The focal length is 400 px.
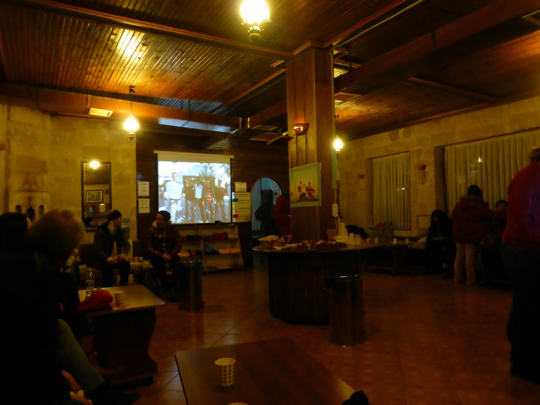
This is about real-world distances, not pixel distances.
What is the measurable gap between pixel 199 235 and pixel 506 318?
6592 mm

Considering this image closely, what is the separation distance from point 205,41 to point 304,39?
1258mm

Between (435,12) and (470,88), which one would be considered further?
(470,88)

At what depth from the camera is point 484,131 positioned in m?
8.32

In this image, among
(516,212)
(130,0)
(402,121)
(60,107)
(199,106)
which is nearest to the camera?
(516,212)

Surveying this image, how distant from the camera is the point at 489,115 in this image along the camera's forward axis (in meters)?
8.23

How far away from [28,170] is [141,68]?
3043mm

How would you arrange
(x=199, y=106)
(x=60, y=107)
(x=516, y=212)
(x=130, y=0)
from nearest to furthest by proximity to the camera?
1. (x=516, y=212)
2. (x=130, y=0)
3. (x=60, y=107)
4. (x=199, y=106)

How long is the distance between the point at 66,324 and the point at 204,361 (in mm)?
883

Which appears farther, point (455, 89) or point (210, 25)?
point (455, 89)

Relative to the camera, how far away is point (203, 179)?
995cm

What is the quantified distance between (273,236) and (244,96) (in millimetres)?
2939

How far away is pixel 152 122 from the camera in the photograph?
7668mm

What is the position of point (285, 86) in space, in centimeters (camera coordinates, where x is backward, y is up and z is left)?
(-695, 203, -27)

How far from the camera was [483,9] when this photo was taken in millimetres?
4312

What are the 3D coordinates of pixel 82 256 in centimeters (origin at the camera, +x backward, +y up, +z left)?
(-727, -99, 343)

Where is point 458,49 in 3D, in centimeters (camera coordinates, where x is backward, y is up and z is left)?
(-482, 185, -228)

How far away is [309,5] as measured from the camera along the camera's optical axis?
4301 millimetres

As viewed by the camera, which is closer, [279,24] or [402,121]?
[279,24]

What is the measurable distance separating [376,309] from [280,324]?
1490 millimetres

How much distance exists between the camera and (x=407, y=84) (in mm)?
6977

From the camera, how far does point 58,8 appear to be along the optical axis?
4.17 meters

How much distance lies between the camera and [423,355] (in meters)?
3.79
